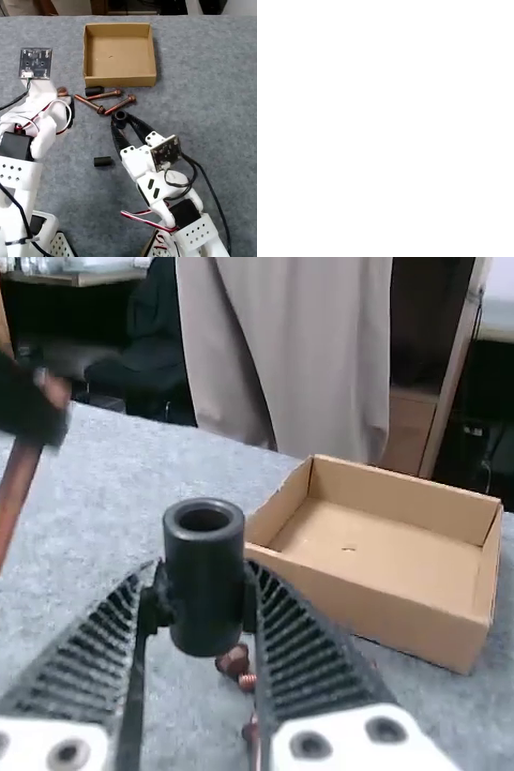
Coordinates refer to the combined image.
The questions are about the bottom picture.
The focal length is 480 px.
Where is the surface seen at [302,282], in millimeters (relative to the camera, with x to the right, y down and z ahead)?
(70, -357, 748)

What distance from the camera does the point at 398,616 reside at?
278mm

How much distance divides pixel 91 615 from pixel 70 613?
0.709 feet

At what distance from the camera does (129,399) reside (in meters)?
1.889

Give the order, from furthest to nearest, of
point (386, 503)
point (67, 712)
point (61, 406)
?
1. point (386, 503)
2. point (61, 406)
3. point (67, 712)

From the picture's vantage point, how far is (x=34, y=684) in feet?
0.280

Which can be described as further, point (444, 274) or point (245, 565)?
point (444, 274)

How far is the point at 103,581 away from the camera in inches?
12.79

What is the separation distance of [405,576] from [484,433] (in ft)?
4.462

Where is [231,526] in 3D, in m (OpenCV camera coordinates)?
(-0.006, 0.003, 0.115)

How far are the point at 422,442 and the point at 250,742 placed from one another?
1.061m

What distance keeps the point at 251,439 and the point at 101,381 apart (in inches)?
45.70

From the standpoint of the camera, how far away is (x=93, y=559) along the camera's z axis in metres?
0.346

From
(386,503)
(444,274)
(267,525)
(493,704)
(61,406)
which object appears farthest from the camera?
(444,274)

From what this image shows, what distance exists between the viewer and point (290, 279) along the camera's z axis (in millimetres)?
749

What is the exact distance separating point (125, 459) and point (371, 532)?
0.821 ft

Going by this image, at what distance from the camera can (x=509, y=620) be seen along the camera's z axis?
1.052 ft

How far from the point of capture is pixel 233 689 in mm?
260

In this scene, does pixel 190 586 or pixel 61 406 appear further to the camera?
pixel 61 406

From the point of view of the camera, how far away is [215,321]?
0.843 meters

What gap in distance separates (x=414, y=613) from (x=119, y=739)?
0.734 ft

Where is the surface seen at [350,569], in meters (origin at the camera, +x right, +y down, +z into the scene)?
(0.068, 0.040, 0.356)

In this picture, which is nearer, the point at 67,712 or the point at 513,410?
the point at 67,712
